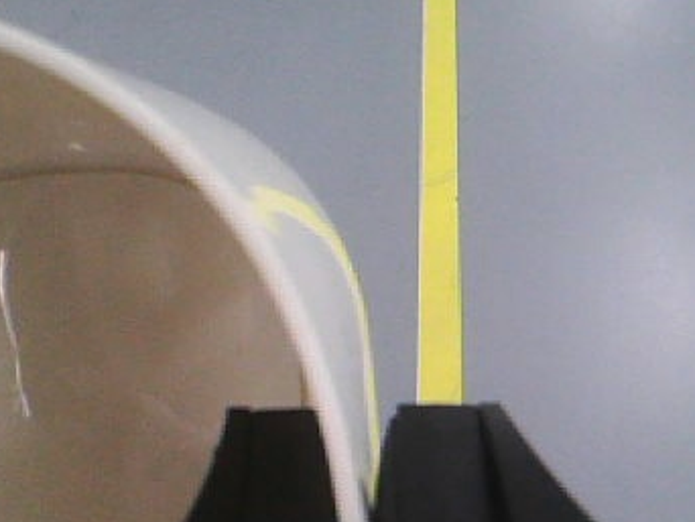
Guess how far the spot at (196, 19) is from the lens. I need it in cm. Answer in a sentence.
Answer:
The z-distance from the camera to the spot at (196, 19) is 164.4 centimeters.
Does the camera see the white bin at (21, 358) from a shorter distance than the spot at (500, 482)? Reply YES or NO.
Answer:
NO
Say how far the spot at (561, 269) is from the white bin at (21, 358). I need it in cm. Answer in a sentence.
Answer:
A string stretched from the spot at (561, 269) to the white bin at (21, 358) would measure 113.4 centimeters.
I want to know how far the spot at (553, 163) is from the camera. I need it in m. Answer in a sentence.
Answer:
The spot at (553, 163) lies at roughly 1.394 meters from the camera.
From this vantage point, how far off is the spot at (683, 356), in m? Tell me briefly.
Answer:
The spot at (683, 356) sits 1.195 meters from the camera.
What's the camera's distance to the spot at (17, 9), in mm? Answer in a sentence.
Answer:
Seen from the camera, the spot at (17, 9) lies at a depth of 1694 millimeters.
